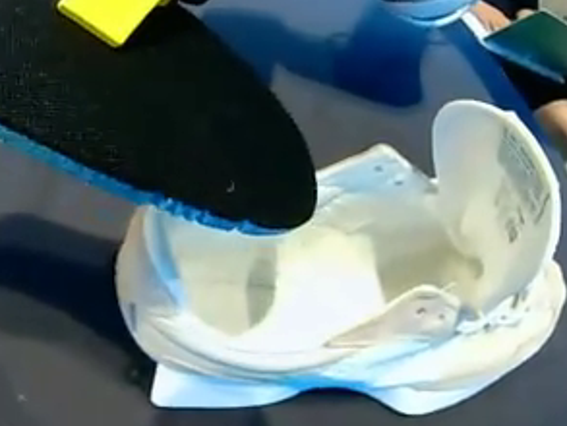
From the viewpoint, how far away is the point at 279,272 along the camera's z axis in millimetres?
217

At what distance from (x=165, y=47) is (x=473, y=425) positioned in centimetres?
27.4

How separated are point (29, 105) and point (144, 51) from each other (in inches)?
1.70

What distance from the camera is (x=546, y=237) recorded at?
112mm

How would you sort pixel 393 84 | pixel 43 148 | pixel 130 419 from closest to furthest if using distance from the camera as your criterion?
pixel 43 148 < pixel 130 419 < pixel 393 84

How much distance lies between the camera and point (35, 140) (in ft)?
0.201

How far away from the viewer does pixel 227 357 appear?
153 millimetres

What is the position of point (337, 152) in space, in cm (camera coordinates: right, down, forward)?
(4.7, -5.3, 35.1)

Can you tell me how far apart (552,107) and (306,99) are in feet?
3.441

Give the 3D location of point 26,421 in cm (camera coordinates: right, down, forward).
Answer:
(-15.2, 11.7, 18.3)

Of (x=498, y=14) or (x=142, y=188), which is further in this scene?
(x=498, y=14)

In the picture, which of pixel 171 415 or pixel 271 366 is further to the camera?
pixel 171 415

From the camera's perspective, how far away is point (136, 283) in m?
0.146

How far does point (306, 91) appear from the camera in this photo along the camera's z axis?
39.7 cm

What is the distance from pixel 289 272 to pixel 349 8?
48.1 centimetres

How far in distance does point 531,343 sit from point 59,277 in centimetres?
31.0

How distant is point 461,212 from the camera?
19.2 centimetres

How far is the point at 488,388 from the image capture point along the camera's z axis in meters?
0.245

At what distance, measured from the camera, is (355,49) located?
18.55 inches

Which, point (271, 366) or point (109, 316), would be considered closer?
point (271, 366)

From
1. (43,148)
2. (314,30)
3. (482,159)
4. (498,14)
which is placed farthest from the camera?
(498,14)

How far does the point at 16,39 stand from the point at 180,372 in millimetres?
179

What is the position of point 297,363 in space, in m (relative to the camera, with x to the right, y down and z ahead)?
(0.006, 0.059, 0.156)
